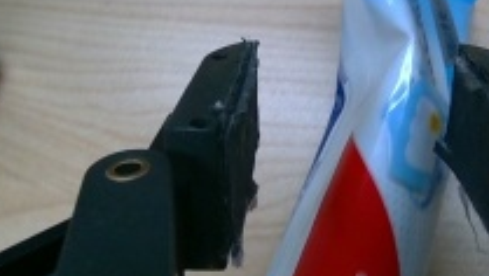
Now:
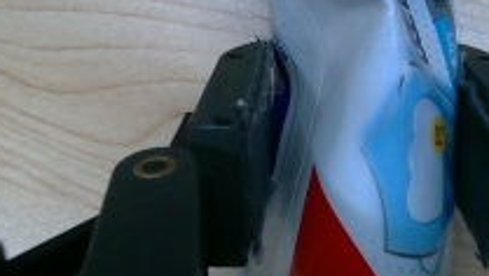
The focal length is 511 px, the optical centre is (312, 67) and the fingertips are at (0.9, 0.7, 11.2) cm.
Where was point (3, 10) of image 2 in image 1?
[111, 93]
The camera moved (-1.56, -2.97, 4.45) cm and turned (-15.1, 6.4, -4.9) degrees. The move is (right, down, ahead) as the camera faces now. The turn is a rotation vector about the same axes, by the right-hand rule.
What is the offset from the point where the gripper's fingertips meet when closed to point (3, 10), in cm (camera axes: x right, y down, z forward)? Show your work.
Match in image 1: (111, 93)
Lens distortion: small
Without the rotation = (111, 93) rotated by (15.1, -6.4, 4.9) degrees = (39, -67)
Parallax in y = -67 - 10 = -77 px
Pixels from centre = -67 - 67 = -134 px
Depth = (focal length × move down - pixels from centre × move ahead) / parallax = (511 × (-2.97) - (-134) × 4.45) / (-77) = (-1517.67 - (-596.3)) / (-77) = -921.37 / (-77) = 12.0 cm
Right of the camera = (x - centre x) × depth / focal length = (3 - 312) × 12.0 / 511 = -7.3 cm
Down from the camera = (y - centre y) × depth / focal length = (10 - 67) × 12.0 / 511 = -1.3 cm
From the fingertips = (right, down, depth) - fingertips = (-7.3, -1.3, 12.0) - (0.9, 0.7, 11.2) = (-8.2, -2.0, 0.8) cm
Between the fingers? no
